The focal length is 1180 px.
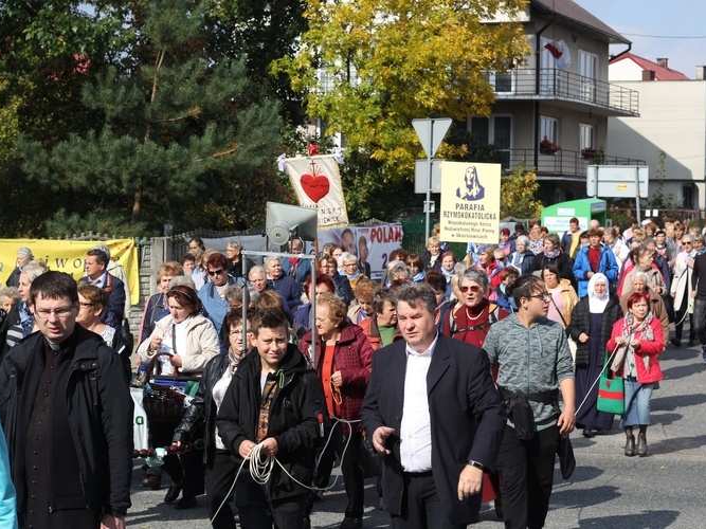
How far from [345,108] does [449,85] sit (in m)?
3.44

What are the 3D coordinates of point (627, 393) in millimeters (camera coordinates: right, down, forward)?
(2593, 1216, 11187)

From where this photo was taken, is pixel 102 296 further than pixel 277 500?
Yes

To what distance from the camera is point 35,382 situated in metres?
4.79

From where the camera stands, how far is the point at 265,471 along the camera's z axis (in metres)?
5.82

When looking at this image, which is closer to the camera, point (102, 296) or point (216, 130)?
point (102, 296)

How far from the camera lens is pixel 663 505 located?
8889 mm

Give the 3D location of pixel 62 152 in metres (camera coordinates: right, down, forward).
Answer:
(-5.43, -2.09, 22.09)

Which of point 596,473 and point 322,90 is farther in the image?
point 322,90

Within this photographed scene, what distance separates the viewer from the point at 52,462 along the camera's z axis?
470 centimetres

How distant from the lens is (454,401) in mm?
5542

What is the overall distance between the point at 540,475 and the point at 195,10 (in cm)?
1842

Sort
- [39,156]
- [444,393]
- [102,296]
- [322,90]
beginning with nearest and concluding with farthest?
[444,393] < [102,296] < [39,156] < [322,90]

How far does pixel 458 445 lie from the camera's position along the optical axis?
5.56 m

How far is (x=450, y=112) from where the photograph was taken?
36.5m

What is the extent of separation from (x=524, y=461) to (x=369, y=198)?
29542 millimetres

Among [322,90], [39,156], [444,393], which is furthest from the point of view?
[322,90]

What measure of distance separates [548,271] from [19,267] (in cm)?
574

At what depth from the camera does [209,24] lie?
3251 centimetres

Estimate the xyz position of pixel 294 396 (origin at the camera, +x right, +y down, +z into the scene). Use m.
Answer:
(-0.29, 0.66, 5.87)

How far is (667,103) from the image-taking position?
66.1 metres

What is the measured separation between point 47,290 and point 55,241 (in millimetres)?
13580

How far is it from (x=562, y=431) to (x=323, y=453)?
1701mm
